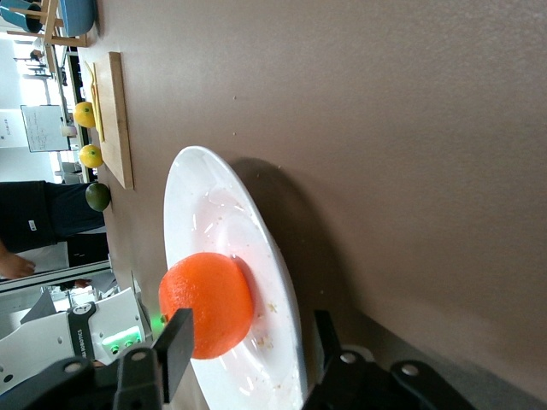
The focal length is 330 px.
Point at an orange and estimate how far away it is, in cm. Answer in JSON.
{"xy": [206, 282], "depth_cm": 22.1}
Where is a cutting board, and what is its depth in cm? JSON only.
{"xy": [114, 147], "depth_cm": 64.8}
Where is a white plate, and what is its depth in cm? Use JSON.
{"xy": [211, 215], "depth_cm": 26.4}
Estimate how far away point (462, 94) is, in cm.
10.2
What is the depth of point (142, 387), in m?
0.092
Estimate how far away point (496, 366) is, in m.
0.106
